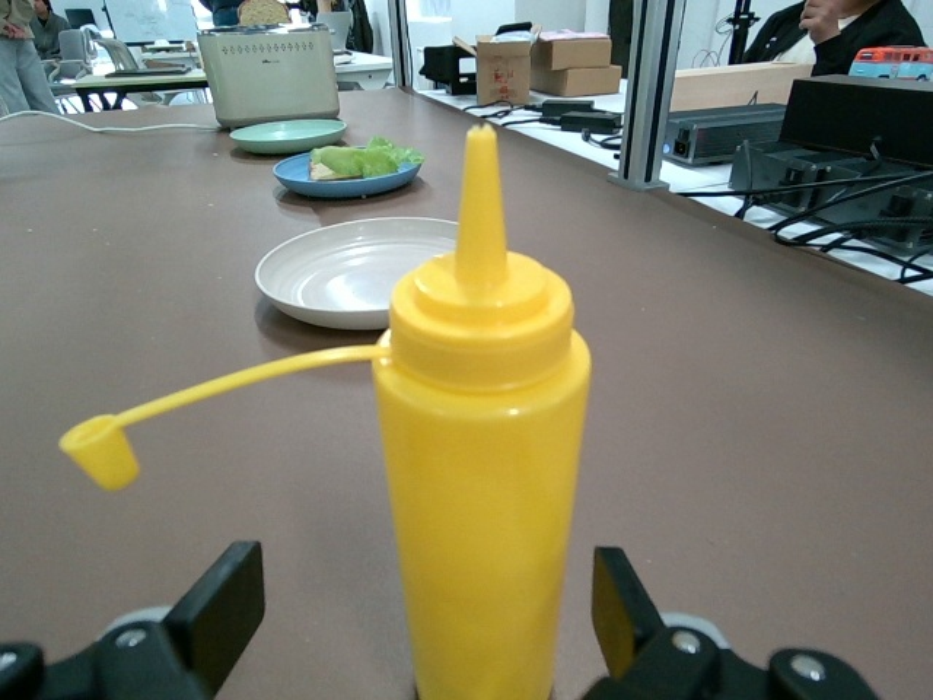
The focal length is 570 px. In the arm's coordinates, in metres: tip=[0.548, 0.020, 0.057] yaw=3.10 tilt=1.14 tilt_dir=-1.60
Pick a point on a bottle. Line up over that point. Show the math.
Bottle: pixel (481, 483)
Where the gripper would land: (433, 557)
Offset right in the picture ≈ 0.015 m
Offset up in the picture ≈ -0.025 m, after correcting for the viewing angle (in raw pixels, the point is above the landing spot)
Picture right, in the arm's axes = (cos(yaw), sin(yaw)) = (cos(3.10), sin(3.10)) = (-0.999, 0.042)
Picture up, in the arm's axes = (-sin(yaw), cos(yaw)) = (-0.042, -0.999)
Move = offset right × picture right + offset up × picture up = 0.015 × (-0.999, 0.042) + (-0.025) × (-0.042, -0.999) = (-0.014, 0.026) m
Goal = tip + move = (0.548, 0.020) + (-0.014, 0.026) = (0.534, 0.046) m
Distance to move = √((-0.014)² + 0.026²) = 0.030 m
Lined up before the move (within 0.02 m)? 0.030 ≥ 0.02, so no
